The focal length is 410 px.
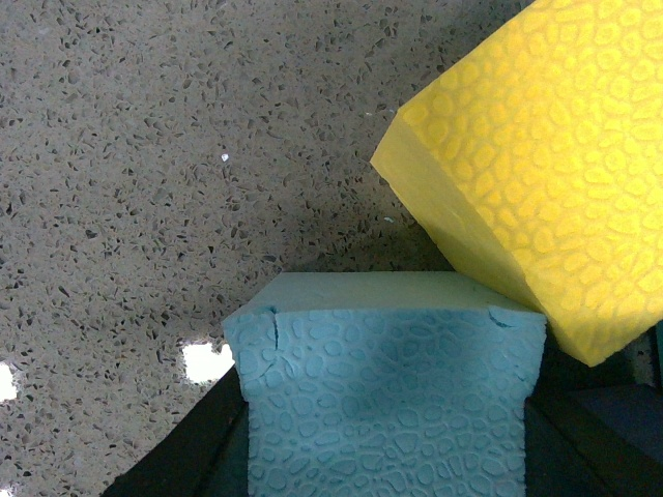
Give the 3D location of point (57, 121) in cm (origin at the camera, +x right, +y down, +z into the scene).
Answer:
(-8.6, -4.2, 12.8)

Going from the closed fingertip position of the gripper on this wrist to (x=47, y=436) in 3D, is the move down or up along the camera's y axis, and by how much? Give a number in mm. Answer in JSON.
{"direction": "down", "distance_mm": 39}

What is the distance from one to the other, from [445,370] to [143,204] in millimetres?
104

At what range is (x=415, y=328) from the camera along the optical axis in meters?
0.074

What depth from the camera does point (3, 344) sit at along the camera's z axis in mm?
134

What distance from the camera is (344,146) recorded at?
126mm

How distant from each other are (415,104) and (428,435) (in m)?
0.058

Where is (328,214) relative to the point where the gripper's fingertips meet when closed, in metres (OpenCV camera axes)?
(-0.009, -0.034, 0.028)

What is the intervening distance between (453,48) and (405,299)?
0.277 ft

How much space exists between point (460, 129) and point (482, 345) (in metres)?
0.037

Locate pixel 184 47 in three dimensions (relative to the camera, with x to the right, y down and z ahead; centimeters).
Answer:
(-4.5, -6.3, 12.6)

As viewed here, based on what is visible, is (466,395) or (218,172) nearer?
(466,395)

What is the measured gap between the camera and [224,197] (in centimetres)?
12.9

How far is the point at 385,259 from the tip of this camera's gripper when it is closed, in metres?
0.036

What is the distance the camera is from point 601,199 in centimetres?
6.6

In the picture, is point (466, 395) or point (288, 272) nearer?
point (466, 395)

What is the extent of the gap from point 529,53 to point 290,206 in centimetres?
8.0

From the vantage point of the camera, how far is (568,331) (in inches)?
2.69

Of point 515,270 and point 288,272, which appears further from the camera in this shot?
point 288,272

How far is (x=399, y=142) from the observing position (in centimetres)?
7.9

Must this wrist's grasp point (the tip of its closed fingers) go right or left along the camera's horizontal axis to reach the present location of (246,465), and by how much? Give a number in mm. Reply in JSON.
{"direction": "left", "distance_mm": 24}

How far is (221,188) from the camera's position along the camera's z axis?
0.422ft

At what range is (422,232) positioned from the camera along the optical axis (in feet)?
0.419

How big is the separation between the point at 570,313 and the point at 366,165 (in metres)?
0.075

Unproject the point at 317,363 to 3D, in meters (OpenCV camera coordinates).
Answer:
(-0.003, 0.020, 0.074)
